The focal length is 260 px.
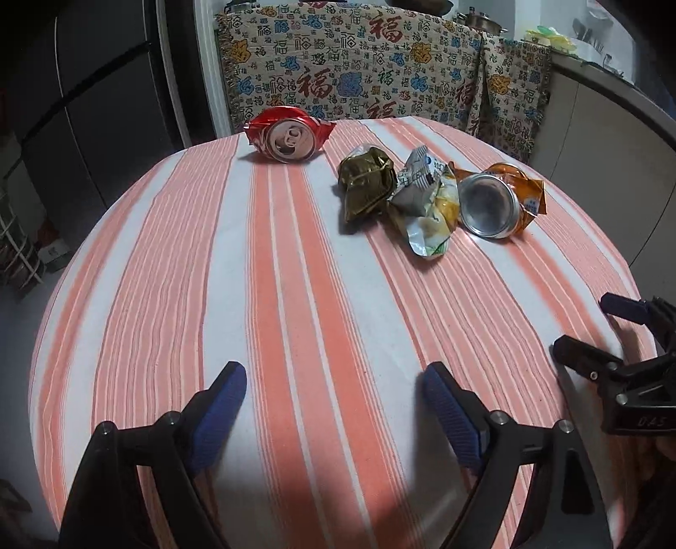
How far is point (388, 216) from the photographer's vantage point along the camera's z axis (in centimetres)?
18.5

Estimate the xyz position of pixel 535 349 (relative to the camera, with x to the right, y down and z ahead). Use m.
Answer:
(0.122, 0.036, 0.115)

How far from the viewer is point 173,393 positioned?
106mm

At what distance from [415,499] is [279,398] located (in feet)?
0.25

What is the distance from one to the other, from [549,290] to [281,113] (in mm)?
297

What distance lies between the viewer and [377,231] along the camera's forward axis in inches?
6.91

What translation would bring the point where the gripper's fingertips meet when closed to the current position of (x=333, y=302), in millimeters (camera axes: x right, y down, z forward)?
(1, -27, 9)

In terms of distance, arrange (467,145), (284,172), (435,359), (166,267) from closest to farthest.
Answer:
(435,359), (166,267), (284,172), (467,145)

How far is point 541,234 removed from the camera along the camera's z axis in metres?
0.18

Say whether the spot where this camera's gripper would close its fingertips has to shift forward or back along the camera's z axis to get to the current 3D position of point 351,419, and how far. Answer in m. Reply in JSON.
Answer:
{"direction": "back", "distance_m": 0.029}

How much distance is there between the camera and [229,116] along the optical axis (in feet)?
2.30

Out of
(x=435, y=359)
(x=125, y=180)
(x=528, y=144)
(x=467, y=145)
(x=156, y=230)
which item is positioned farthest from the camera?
(x=125, y=180)

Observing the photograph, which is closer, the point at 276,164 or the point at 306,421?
the point at 306,421

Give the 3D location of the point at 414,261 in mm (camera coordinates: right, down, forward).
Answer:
(52, -18, 157)

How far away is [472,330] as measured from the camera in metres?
0.13

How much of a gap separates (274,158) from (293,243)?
0.15m

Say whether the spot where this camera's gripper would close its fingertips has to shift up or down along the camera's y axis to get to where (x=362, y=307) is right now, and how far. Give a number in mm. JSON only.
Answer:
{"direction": "up", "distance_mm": 25}

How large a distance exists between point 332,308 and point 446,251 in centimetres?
8.9

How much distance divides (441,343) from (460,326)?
1.7cm

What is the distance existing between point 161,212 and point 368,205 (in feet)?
0.64

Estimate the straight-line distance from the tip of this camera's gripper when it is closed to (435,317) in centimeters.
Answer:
6.0

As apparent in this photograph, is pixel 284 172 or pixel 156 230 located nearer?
pixel 156 230

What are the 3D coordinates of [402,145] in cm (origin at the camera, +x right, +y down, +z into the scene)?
(9.2, -18.5, 28.7)

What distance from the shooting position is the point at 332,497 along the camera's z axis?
3.15 inches

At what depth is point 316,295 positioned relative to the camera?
14.3 centimetres

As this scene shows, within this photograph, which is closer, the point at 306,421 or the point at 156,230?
the point at 306,421

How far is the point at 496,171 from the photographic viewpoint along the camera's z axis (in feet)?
0.56
